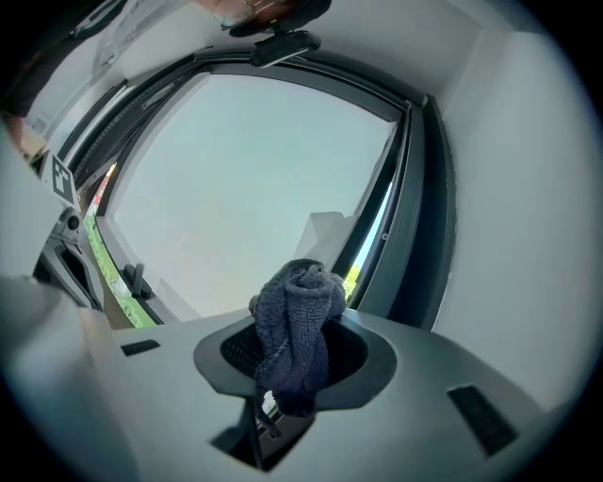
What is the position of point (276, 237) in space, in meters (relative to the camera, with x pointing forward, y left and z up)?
(0.280, 0.047, -0.002)

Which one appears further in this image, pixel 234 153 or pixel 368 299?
pixel 234 153

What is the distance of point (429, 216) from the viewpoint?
4.97 inches

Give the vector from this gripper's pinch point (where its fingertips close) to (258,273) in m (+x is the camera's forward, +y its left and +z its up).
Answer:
(0.165, 0.075, -0.020)

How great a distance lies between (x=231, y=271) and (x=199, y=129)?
0.427 m

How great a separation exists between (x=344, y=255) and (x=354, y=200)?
0.136 meters

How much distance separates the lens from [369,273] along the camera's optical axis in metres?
0.129

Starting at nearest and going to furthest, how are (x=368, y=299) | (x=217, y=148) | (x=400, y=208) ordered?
1. (x=368, y=299)
2. (x=400, y=208)
3. (x=217, y=148)

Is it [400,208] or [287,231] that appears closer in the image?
[400,208]

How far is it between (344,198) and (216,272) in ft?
1.041

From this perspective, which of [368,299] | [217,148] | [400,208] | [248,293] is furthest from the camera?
[217,148]

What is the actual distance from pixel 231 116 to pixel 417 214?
0.499 m

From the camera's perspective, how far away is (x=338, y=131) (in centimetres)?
31.2

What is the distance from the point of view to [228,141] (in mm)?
306

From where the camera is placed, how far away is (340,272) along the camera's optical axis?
223 millimetres

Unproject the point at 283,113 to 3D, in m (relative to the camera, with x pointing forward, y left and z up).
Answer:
(0.316, 0.046, 0.339)

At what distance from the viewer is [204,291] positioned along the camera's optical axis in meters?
0.269

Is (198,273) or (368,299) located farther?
(198,273)

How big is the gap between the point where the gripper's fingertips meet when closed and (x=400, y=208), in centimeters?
14.7

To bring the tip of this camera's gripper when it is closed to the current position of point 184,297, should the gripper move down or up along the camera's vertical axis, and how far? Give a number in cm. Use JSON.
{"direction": "down", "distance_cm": 9.3}

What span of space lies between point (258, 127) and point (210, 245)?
0.319 metres

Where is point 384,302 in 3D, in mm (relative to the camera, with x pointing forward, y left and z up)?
(107, -74, -57)

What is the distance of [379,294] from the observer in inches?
4.37

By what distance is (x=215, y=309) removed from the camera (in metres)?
0.265

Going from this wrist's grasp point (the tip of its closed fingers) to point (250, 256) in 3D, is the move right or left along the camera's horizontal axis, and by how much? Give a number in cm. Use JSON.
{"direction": "left", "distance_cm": 9.3}

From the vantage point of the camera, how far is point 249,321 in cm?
7.5

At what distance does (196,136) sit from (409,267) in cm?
55.3
